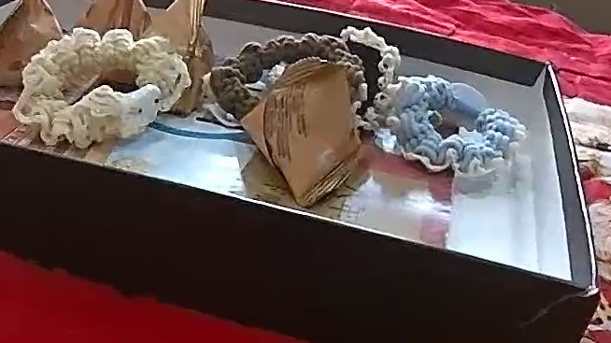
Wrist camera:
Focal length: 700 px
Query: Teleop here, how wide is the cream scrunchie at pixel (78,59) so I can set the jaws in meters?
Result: Roughly 0.070 meters.
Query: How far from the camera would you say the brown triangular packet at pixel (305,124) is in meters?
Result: Roughly 0.255 meters.
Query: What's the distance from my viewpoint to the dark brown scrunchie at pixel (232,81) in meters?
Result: Roughly 0.310 meters.
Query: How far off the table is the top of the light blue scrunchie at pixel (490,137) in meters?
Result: Roughly 0.030 meters.
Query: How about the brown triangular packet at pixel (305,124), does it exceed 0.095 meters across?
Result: No.
